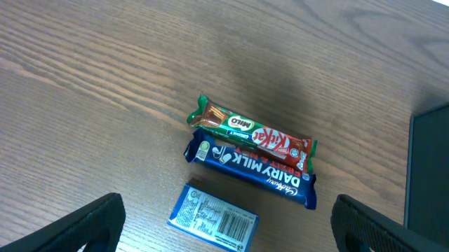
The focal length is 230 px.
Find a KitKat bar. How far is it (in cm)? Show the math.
Location: (276, 145)
Opposite edges: (196, 110), (311, 157)
Span in pixels = sqrt((311 - 196)^2 + (157 - 110)^2) = 124 px
Real span: about 13.3 cm
Depth = focal length * real span / span in pixels = 230 * 13.3 / 124 = 24.7 cm
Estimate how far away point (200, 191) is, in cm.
21.1
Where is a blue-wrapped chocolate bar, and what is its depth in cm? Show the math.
Location: (289, 182)
Opposite edges: (189, 143), (315, 192)
Span in pixels = sqrt((315 - 189)^2 + (192 - 143)^2) = 135 px
Real span: about 13.7 cm
Depth = focal length * real span / span in pixels = 230 * 13.7 / 135 = 23.3 cm
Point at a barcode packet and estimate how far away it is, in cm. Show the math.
Location: (205, 216)
Opposite edges: (176, 203), (252, 237)
Span in pixels = sqrt((252 - 176)^2 + (237 - 203)^2) = 83 px
Real span: about 7.4 cm
Depth = focal length * real span / span in pixels = 230 * 7.4 / 83 = 20.5 cm
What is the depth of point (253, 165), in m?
0.230
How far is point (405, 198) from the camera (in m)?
0.259
